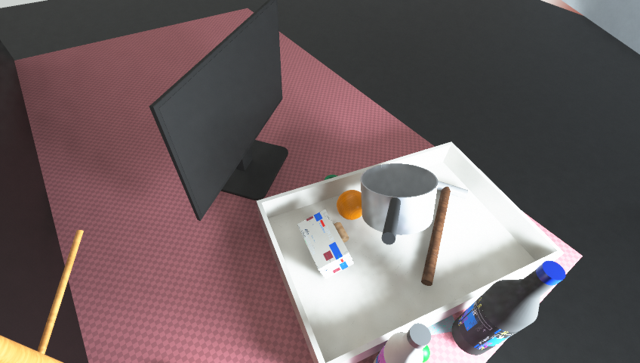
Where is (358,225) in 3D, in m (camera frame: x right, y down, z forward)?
(0.099, 0.115, 0.846)

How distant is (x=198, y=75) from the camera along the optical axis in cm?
60.2

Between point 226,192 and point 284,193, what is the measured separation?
0.192 m

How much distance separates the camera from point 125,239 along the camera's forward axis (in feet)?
2.610

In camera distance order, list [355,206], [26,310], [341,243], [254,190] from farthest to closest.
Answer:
[254,190] → [355,206] → [341,243] → [26,310]

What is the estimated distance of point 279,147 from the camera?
101.7cm

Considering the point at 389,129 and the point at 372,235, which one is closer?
the point at 372,235

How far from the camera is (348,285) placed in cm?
73.9

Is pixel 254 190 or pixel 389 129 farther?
pixel 389 129

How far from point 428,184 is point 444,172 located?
252 millimetres

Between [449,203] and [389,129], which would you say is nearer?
[449,203]

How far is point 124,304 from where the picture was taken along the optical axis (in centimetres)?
69.3

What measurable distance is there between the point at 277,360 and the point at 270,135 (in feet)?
2.181

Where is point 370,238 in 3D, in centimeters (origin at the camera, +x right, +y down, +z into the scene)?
(12.7, 14.4, 82.2)

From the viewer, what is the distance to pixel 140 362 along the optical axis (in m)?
0.623

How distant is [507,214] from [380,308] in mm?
424

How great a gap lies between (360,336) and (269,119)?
74.4 centimetres

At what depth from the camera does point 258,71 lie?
843 mm

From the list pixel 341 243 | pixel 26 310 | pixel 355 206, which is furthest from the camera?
pixel 355 206

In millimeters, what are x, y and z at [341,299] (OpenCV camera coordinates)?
(48, 259, 717)

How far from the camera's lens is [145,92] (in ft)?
3.920

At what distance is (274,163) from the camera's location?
971 millimetres

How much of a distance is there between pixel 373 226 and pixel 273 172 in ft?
1.186
